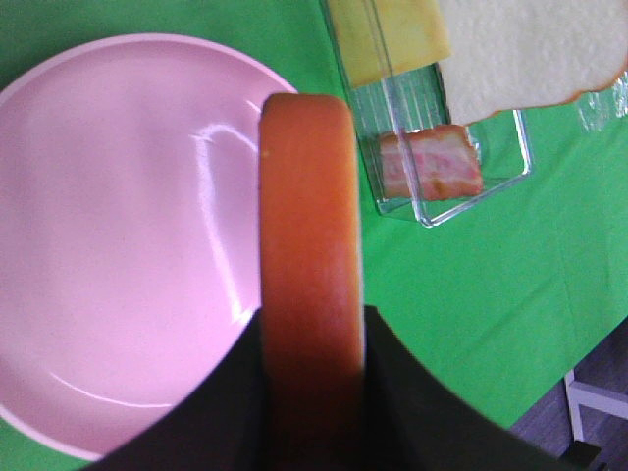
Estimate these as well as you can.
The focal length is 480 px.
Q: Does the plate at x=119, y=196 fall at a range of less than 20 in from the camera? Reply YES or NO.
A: YES.
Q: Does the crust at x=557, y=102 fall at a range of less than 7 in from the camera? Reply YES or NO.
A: NO.
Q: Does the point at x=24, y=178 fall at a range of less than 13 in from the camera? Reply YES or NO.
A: YES.
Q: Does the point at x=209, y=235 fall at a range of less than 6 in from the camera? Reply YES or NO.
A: NO.
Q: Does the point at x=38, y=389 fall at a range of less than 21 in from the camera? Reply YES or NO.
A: YES.
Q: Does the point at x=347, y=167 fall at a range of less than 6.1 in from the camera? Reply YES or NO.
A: YES.
